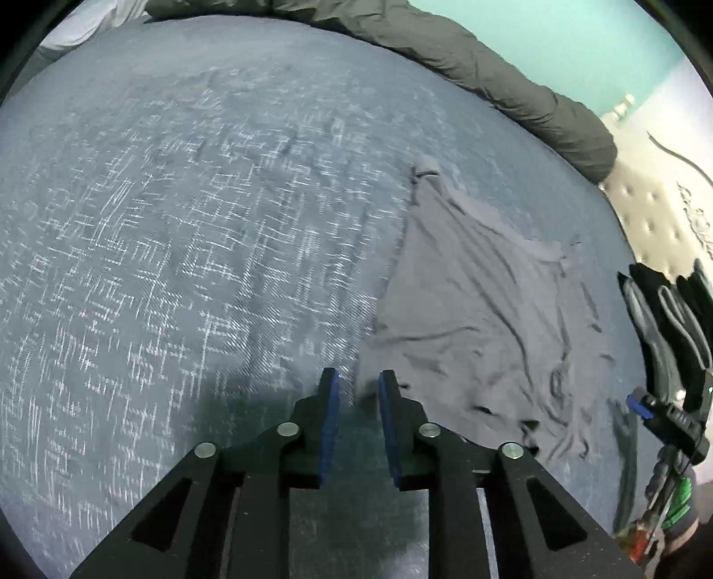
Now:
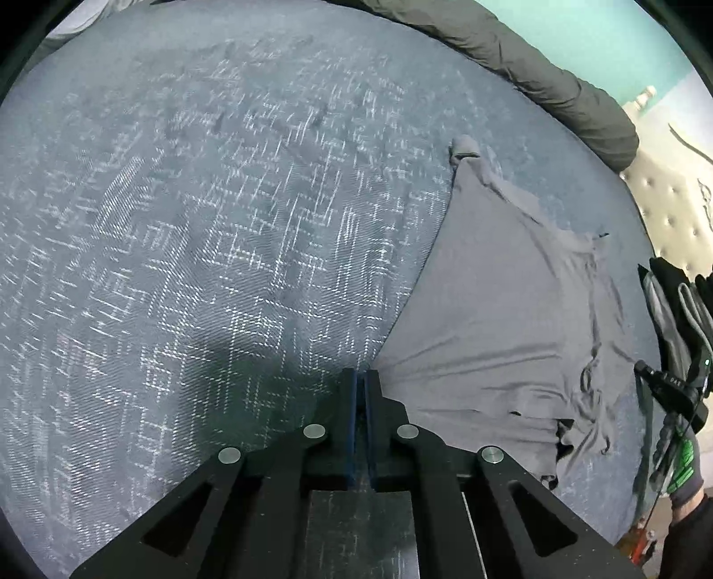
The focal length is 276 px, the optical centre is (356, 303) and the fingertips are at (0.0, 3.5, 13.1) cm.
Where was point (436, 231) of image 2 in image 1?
[394, 245]
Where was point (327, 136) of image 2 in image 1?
[294, 162]
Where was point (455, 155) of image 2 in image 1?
[416, 174]
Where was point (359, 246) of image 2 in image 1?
[319, 261]
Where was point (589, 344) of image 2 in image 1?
[557, 348]
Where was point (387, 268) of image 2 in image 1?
[343, 280]
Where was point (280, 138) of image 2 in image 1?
[252, 166]
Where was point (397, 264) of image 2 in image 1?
[354, 276]
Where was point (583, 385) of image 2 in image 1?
[554, 389]
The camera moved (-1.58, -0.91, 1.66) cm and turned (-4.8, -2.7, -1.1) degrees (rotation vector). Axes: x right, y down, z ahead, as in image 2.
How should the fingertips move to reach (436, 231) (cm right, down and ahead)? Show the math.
In image 1: (394, 245)
Lens distortion: too large to triangulate
Estimated depth: about 16.2 cm
Right of the camera: about 5.0 cm
Down from the camera: about -4.5 cm
From the fingertips = (right, down, depth) - fingertips = (5.0, -4.5, 16.2) - (0.0, 3.5, 13.1) = (5.0, -8.0, 3.1) cm
If I closed now, would that point be between the fingertips? no
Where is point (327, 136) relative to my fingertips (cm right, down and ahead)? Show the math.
In image 1: (294, 162)
Lens distortion: too large to triangulate
Estimated depth: about 15.9 cm
Right of the camera: about -1.9 cm
Down from the camera: about -11.2 cm
From the fingertips = (right, down, depth) - fingertips = (-1.9, -11.2, 15.9) - (0.0, 3.5, 13.1) = (-1.9, -14.7, 2.8) cm
If I closed now, would that point be between the fingertips? no
